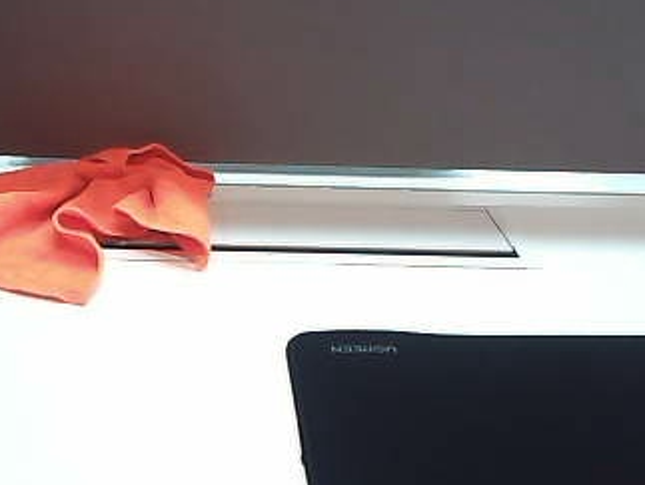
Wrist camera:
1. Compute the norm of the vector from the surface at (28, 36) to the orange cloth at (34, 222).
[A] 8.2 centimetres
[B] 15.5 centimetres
[B] 15.5 centimetres
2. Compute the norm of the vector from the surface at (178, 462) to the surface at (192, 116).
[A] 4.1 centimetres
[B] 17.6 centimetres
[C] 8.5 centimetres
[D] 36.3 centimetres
[D] 36.3 centimetres
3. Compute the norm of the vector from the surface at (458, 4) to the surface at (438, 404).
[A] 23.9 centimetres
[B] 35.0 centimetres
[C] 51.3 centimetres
[B] 35.0 centimetres
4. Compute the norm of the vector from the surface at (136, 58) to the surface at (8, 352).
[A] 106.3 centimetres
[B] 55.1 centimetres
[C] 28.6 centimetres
[C] 28.6 centimetres
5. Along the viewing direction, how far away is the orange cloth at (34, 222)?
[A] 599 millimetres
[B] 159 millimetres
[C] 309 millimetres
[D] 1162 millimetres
[A] 599 millimetres
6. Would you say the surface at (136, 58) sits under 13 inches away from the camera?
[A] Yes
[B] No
[B] No
